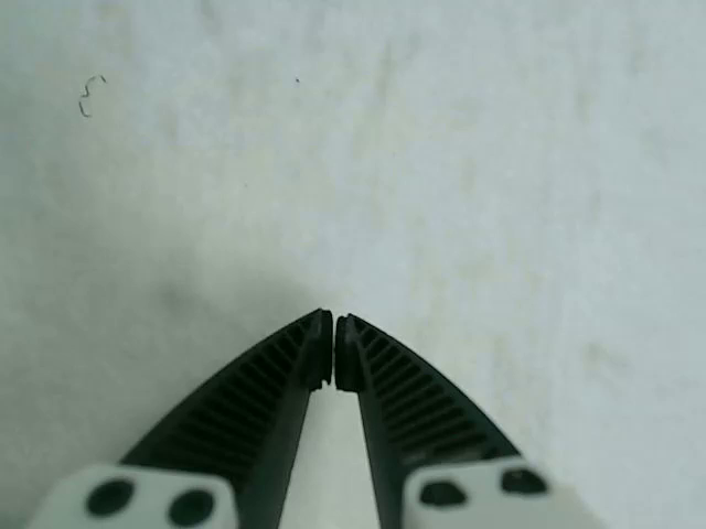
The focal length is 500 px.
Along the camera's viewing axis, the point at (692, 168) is 155mm out.
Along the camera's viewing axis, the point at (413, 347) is 147mm out.
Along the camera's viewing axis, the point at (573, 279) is 150mm out.
